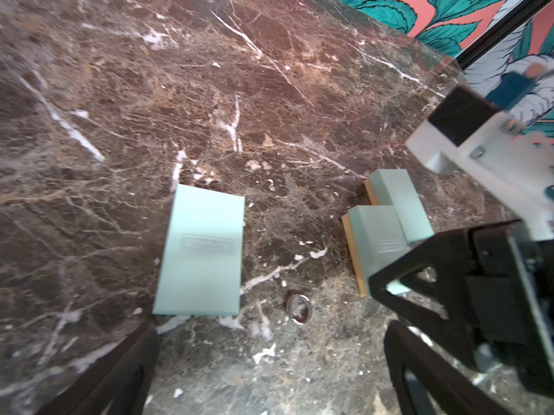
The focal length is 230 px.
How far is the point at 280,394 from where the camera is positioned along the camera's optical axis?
0.565 feet

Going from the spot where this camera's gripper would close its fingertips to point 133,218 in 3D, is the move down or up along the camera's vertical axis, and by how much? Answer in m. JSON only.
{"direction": "up", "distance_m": 0.041}

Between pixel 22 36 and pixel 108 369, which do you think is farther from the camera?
pixel 22 36

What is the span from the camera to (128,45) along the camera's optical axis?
0.716 feet

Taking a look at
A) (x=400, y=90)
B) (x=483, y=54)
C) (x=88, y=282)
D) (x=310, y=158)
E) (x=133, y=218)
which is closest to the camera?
(x=88, y=282)

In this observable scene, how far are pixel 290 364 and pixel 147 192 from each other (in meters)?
0.167

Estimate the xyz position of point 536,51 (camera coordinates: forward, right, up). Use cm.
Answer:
(54.9, 59.7, 33.7)

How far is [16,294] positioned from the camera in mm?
130

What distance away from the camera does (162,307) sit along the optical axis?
0.135m

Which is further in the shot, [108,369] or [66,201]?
[66,201]

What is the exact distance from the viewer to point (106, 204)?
6.48 inches

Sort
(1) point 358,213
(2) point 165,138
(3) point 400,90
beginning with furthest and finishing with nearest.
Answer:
(3) point 400,90 > (1) point 358,213 > (2) point 165,138

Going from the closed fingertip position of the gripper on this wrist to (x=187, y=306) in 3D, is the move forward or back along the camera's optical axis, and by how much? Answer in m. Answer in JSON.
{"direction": "forward", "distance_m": 0.045}

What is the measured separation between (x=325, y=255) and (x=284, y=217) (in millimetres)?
54

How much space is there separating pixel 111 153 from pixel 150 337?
0.484ft

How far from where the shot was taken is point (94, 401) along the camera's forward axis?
63mm

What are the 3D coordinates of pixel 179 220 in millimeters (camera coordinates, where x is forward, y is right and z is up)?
(156, -66, -8)

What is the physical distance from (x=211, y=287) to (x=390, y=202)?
0.207m

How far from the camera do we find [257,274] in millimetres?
196

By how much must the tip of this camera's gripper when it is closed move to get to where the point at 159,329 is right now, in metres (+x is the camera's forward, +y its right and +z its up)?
(0.057, -0.075, -0.028)

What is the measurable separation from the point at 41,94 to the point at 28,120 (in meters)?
0.025

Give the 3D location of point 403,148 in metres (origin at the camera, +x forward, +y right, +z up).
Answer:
(0.362, 0.194, 0.085)

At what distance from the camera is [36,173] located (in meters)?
0.153

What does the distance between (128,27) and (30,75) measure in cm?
10.1

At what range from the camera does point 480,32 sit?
0.607m

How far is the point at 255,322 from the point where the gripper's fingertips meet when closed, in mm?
93

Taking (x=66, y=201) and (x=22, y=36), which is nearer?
(x=66, y=201)
